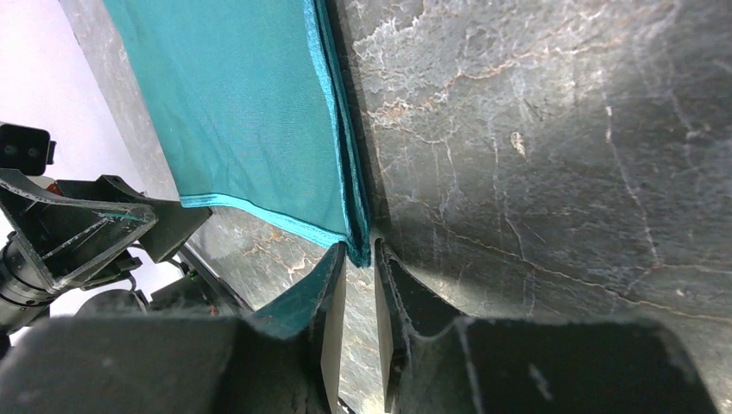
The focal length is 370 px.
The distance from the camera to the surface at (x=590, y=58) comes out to 0.07 metres.
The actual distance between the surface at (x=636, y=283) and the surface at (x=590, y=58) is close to 0.05 metres.
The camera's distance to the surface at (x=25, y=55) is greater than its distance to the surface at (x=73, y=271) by 0.26 metres.
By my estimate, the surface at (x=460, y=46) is 0.09 metres from the camera.
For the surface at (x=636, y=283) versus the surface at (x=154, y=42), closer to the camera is the surface at (x=636, y=283).
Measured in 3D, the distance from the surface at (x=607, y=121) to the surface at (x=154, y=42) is 0.27 metres.
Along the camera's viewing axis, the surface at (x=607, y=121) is 0.07 metres out.
